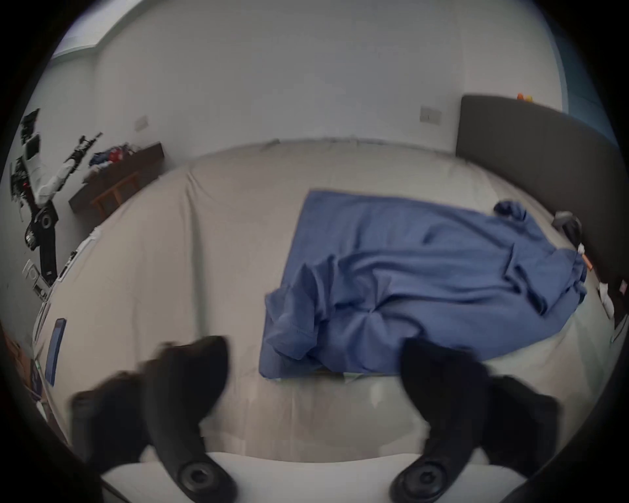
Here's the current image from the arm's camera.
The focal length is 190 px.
Depth order question: does the spot at 400,318 come after the spot at 299,198 going away from the camera?
=> No.
Tell me how far into the scene the spot at 226,197 sits, measured from the camera. Measure in centimeters.
=> 39.6 cm, roughly.
How far is the spot at 364,260 from me, looking through this camera in centimeters?
=> Roughly 20.1 cm from the viewpoint.
